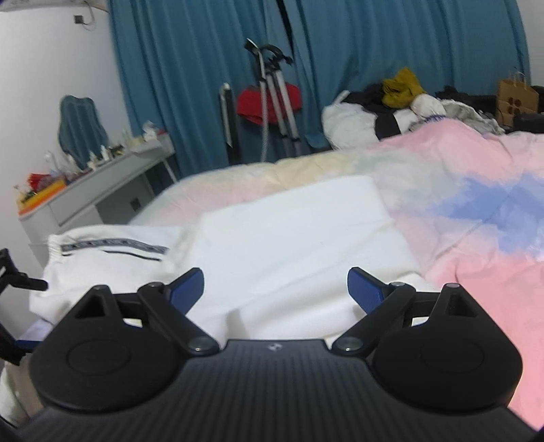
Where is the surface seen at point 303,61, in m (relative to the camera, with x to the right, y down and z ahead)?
(0.169, -0.963, 1.403)

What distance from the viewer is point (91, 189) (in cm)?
115.2

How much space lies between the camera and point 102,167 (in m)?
1.234

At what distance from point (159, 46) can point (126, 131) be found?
78.3cm

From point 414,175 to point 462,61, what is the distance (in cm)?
139.4

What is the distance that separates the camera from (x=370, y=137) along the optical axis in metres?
1.021

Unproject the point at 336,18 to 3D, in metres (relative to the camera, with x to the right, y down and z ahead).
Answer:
(0.369, -1.198, 1.193)

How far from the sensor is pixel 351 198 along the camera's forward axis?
321 millimetres

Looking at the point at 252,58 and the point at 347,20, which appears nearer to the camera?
the point at 347,20

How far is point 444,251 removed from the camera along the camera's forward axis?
25.4 cm

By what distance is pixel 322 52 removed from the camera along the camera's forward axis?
4.396 ft

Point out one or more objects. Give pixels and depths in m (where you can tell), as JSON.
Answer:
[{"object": "tripod", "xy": [275, 102], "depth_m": 1.425}, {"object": "folded white garment", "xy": [299, 231]}, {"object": "cluttered grey desk", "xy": [92, 184], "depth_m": 1.162}]

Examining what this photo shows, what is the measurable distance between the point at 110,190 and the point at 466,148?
1658 mm

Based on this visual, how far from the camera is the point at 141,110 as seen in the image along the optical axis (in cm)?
185.2

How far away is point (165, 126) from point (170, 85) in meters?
0.358

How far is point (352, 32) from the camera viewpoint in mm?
1218

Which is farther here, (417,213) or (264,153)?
(264,153)

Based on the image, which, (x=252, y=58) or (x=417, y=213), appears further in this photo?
(x=252, y=58)
